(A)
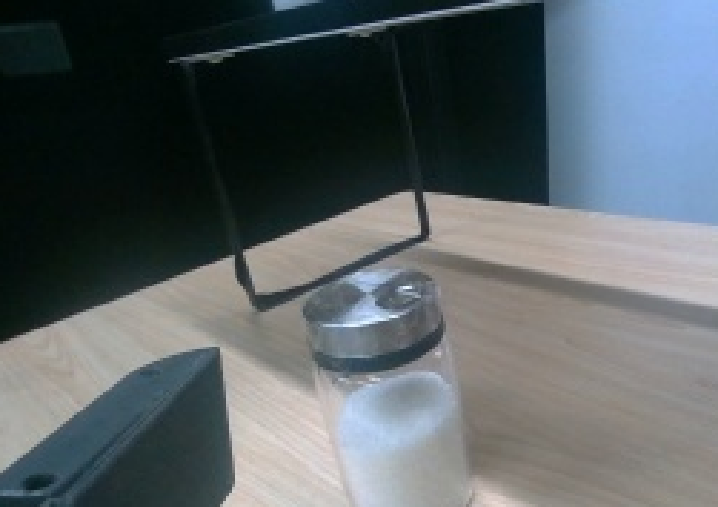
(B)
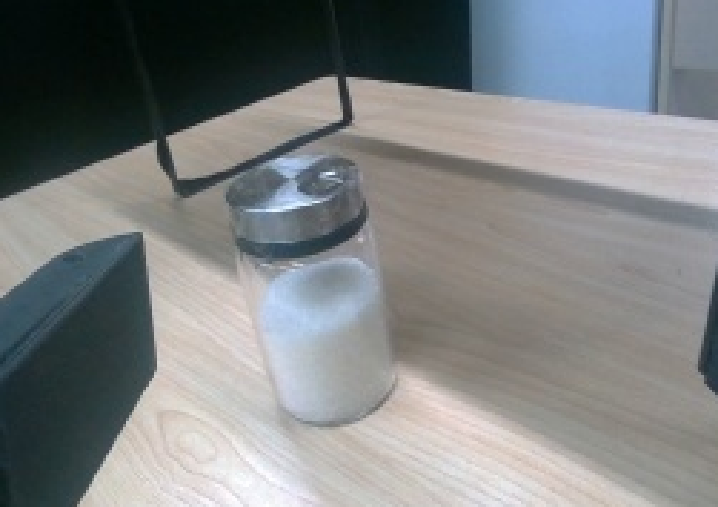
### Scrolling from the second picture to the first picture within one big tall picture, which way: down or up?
up

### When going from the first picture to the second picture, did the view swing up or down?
down

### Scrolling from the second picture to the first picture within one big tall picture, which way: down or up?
up

